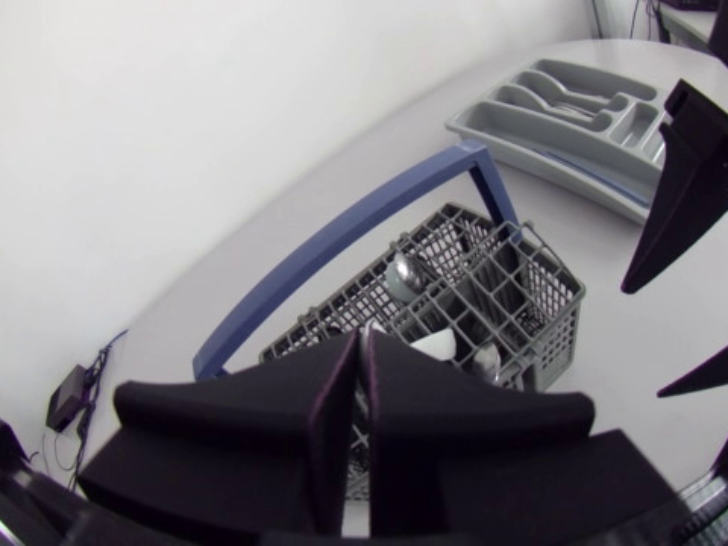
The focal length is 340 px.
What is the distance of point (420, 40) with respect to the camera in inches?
26.12

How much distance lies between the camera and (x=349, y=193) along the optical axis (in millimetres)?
609

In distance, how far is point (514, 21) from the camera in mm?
707

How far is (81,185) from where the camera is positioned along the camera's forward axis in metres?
0.533

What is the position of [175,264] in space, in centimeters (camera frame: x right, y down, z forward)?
(-44.9, -1.3, 73.2)

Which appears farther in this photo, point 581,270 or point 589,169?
point 589,169

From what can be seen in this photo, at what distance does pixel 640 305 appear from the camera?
25.2 cm

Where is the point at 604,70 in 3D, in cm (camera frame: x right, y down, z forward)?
(40.8, -33.4, 39.9)

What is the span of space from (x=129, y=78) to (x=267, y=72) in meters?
0.289

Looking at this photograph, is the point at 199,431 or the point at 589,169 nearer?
the point at 199,431

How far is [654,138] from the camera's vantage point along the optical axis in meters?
0.307

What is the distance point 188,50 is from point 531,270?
0.681 m

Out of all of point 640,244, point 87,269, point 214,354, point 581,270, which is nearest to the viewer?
point 640,244

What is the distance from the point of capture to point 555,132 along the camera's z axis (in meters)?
0.399

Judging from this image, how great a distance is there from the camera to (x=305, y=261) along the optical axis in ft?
0.545

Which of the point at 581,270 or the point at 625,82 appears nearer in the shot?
the point at 581,270

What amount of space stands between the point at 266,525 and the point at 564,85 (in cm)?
70.6

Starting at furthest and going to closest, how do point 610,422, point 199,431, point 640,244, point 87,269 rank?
point 87,269, point 610,422, point 640,244, point 199,431

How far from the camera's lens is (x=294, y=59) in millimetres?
594

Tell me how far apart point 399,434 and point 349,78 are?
2.498ft

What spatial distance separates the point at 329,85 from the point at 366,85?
3.39 inches

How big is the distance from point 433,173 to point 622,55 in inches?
29.72

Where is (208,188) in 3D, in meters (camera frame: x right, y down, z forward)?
(-0.337, -0.177, 0.675)
